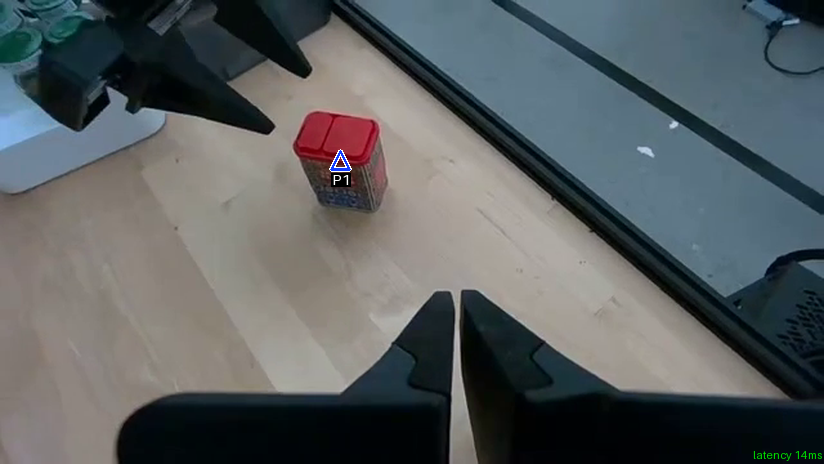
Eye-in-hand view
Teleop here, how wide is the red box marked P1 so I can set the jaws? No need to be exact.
Approximately 76 millimetres.

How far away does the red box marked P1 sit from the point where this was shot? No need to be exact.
Roughly 335 millimetres.

